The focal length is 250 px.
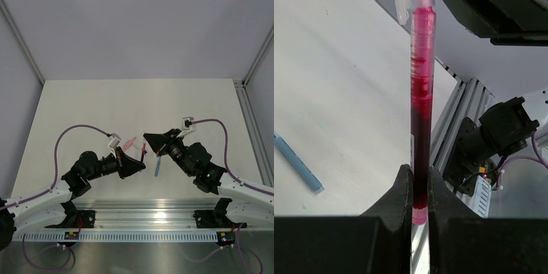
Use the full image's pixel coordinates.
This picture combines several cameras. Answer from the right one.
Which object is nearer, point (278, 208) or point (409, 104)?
point (278, 208)

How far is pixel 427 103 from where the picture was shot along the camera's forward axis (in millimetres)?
106

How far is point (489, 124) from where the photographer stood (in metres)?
0.43

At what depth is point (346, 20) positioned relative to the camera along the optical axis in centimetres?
51.0

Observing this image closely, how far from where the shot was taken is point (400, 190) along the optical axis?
10.4 cm

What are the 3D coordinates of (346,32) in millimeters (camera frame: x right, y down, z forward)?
(-122, -197, 488)

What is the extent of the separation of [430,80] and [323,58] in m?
0.36

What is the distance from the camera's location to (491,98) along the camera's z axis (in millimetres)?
735

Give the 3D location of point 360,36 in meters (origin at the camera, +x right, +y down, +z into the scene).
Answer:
(-0.100, -0.197, 0.507)

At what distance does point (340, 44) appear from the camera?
0.46 metres

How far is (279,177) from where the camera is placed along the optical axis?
28.8 centimetres

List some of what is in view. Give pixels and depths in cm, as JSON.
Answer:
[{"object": "red pen", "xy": [420, 94], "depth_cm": 10.4}]

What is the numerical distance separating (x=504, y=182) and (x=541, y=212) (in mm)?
132

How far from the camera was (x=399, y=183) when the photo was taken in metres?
0.11

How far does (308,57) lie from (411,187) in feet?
1.18

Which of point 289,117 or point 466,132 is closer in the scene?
point 289,117

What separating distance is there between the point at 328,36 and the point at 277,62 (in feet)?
0.40
